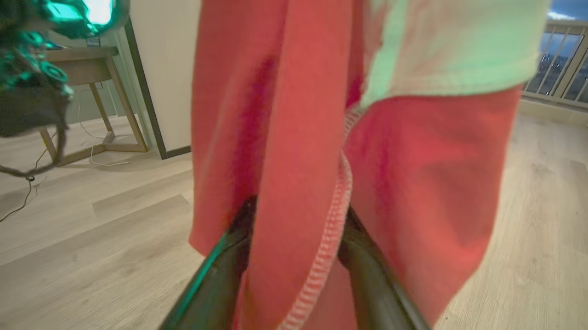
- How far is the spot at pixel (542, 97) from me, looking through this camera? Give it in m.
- 2.63 meters
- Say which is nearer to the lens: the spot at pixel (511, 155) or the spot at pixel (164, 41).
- the spot at pixel (164, 41)
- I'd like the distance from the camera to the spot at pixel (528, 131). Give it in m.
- 2.01 meters
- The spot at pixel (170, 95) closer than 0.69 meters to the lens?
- no
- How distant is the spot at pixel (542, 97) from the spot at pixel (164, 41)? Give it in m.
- 3.95 meters
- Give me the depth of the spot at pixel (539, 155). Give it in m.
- 1.58 meters
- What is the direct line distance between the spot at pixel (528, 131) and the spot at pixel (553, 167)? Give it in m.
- 0.79 meters
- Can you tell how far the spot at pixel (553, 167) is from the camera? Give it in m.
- 1.44 meters
